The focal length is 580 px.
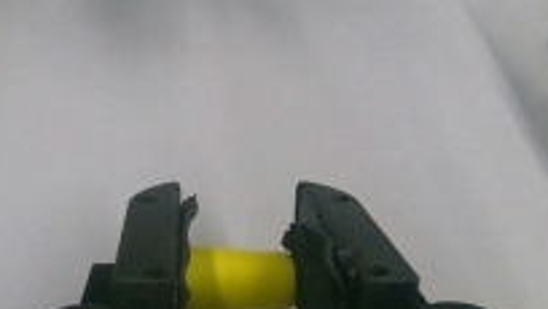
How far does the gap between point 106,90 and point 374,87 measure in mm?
73

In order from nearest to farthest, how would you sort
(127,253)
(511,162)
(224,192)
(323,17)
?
(127,253), (224,192), (511,162), (323,17)

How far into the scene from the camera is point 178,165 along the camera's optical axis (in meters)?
0.14

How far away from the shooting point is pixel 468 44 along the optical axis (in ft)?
0.61

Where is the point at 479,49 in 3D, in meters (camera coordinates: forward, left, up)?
(0.184, -0.059, 0.030)

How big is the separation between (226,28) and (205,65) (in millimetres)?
17

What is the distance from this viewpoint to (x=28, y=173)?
132 millimetres

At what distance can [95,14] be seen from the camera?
0.17 m

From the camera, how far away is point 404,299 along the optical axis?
0.07 meters

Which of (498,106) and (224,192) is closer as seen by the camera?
(224,192)

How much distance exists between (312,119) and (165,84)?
0.04 metres

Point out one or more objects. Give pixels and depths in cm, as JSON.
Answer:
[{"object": "table", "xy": [318, 44], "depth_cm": 17.5}, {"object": "small yellow cylinder", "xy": [237, 280], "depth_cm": 9.3}]

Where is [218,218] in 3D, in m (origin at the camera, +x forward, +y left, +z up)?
(0.134, 0.013, -0.015)

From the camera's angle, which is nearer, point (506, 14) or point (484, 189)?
point (484, 189)

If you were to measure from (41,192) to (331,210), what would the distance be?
0.07 metres

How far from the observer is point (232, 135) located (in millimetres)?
149

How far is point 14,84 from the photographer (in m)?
0.15

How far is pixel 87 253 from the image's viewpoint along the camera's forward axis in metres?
0.12
